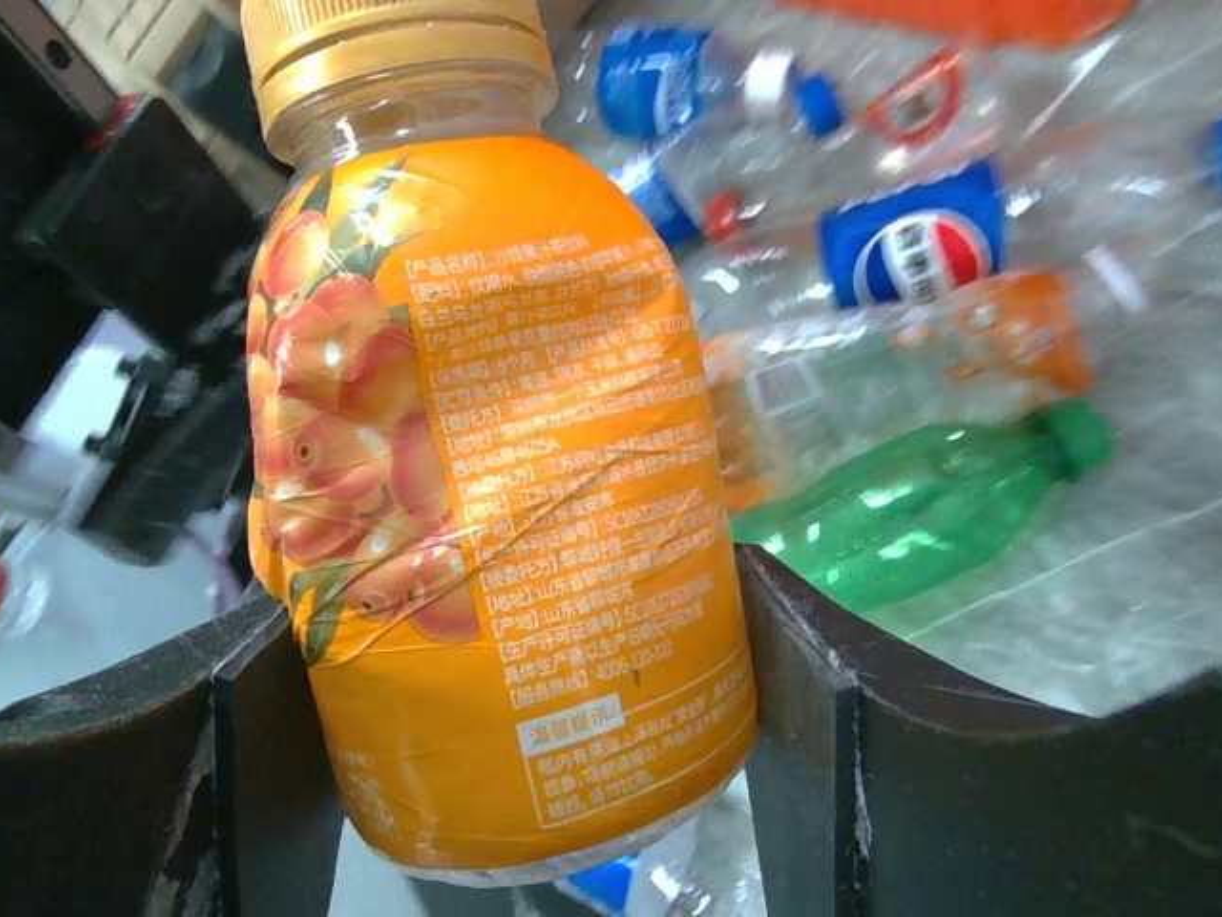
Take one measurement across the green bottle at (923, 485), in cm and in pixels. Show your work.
Physical span: about 5.8 cm
Edge pixels: (901, 437), (962, 571)
Span in pixels = sqrt((962 - 901)^2 + (571 - 437)^2) = 147 px
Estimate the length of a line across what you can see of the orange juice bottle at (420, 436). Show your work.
Physical span: about 5.9 cm
Edge pixels: (257, 461), (706, 393)
Span in pixels = sqrt((706 - 257)^2 + (461 - 393)^2) = 454 px
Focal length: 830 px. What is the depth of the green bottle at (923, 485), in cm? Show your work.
Depth = focal length * physical span / span in pixels = 830 * 5.8 / 147 = 32.7 cm
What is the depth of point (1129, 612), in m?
0.315
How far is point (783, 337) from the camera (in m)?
0.366
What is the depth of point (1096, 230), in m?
0.330
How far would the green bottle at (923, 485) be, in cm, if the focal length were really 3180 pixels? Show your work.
Depth = focal length * physical span / span in pixels = 3180 * 5.8 / 147 = 125.5 cm
